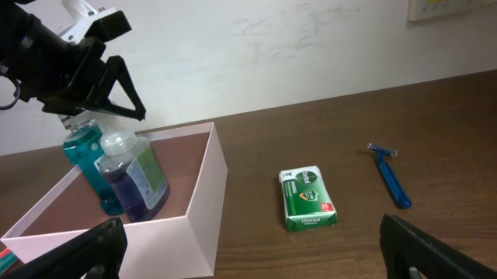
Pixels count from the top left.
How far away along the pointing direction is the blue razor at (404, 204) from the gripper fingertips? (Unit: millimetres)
Looks like 162 millimetres.

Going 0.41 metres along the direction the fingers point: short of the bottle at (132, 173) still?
No

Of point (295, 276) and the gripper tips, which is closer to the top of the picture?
The gripper tips are closer to the top edge than point (295, 276).

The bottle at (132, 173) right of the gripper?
No

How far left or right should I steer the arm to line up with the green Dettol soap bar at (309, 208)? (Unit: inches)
Looks like 2.8 inches right.

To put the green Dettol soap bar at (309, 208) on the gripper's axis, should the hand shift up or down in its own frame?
It's down in the gripper's frame.

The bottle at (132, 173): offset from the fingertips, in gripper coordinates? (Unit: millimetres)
Move 148 millimetres left, 103 millimetres down and 202 millimetres forward.

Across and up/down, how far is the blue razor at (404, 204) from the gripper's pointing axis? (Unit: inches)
You'd move 7.2 inches right and 4.7 inches down.

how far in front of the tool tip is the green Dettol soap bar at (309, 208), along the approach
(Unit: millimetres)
158 millimetres in the pointing direction.

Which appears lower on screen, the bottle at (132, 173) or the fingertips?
In the picture, the fingertips appear lower than the bottle at (132, 173).

